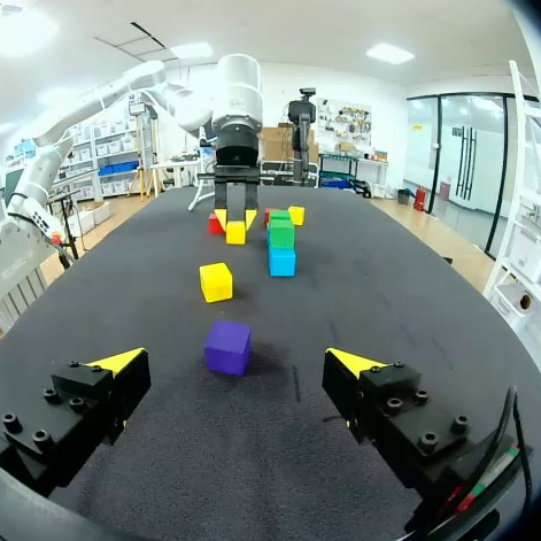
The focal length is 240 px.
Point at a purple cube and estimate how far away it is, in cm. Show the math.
Position in the image: (229, 346)
Edge pixels: (204, 346), (249, 350)
Apparent size = √((249 - 204)² + (350 - 346)²) = 45 px
Real size ≈ 3.3 cm
Depth = focal length · real size / apparent size = 240 · 3.3 / 45 = 17.6 cm
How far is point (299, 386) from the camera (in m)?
0.168
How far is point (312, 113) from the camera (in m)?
2.277
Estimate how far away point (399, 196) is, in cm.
399.8
